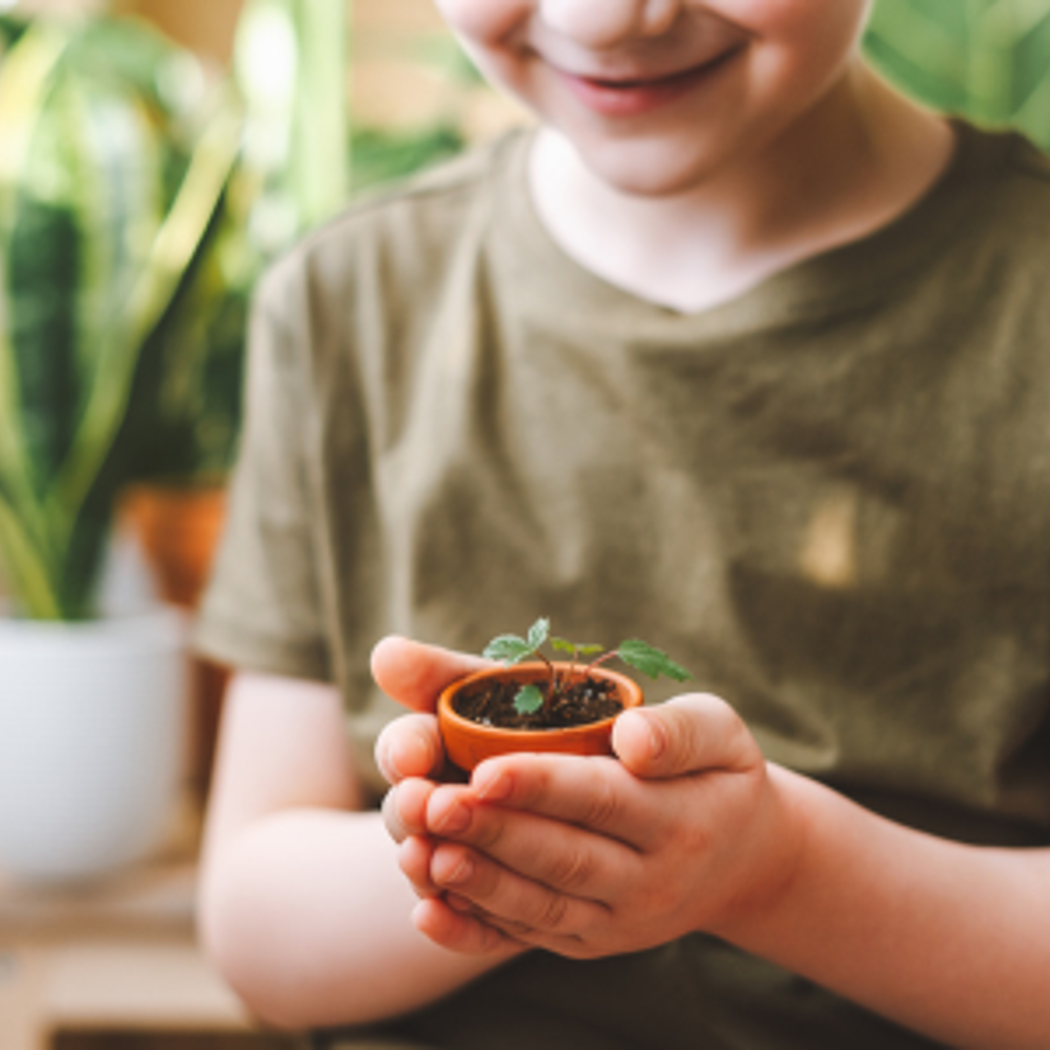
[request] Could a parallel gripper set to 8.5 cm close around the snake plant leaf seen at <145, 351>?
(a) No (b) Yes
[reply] b
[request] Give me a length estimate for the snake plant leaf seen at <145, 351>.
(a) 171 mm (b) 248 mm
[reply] b
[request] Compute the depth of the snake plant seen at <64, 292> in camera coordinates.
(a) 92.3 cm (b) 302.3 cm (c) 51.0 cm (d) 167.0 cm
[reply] a
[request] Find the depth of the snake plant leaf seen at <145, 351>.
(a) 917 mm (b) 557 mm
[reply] a
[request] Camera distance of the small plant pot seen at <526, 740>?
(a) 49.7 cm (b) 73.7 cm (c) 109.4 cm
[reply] a
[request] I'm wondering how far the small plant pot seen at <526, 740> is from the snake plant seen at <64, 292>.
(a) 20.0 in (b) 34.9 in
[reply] a
